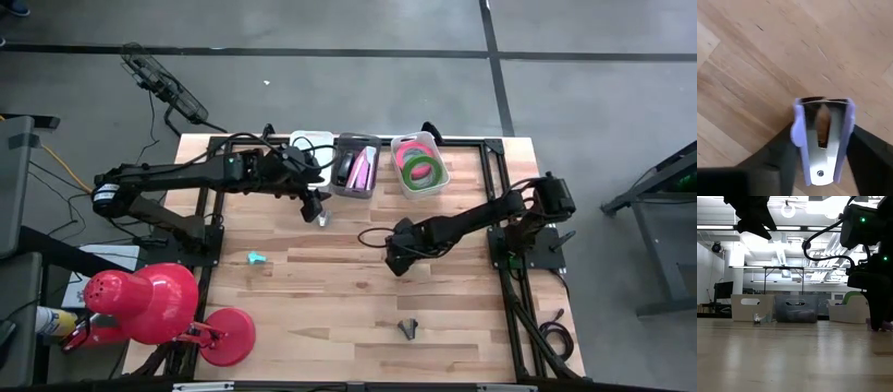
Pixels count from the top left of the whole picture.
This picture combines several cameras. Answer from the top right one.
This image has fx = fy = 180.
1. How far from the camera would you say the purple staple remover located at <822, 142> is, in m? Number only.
0.093
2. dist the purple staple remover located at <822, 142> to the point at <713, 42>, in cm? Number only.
8.8
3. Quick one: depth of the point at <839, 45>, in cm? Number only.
10.8
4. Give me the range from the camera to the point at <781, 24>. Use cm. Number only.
10.7
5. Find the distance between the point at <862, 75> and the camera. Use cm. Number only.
10.9
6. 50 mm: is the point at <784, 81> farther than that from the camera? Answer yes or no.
yes
